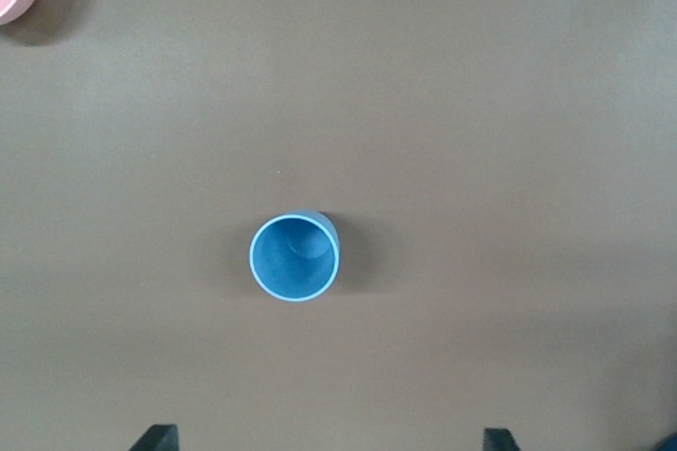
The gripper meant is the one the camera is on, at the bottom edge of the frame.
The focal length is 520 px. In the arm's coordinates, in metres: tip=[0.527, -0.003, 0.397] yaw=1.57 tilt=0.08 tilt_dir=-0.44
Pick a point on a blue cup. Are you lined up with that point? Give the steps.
Blue cup: at (296, 246)
Where the gripper would land: (368, 237)
Offset right in the picture: about -0.076 m
Offset up in the picture: about -0.007 m
Picture right, in the arm's axes = (cos(yaw), sin(yaw)) = (cos(1.57), sin(1.57)) = (0.001, 1.000)
Picture up, in the arm's axes = (-sin(yaw), cos(yaw)) = (-1.000, 0.001)
Move = offset right * picture right + offset up * picture up = -0.076 * (0.001, 1.000) + (-0.007) * (-1.000, 0.001) = (0.007, -0.076) m
Goal = tip + move = (0.527, -0.003) + (0.007, -0.076) = (0.534, -0.079) m
Distance to move = sqrt(0.007^2 + (-0.076)^2) = 0.076 m
Lined up (within 0.02 m)? 0.076 >= 0.02, so no
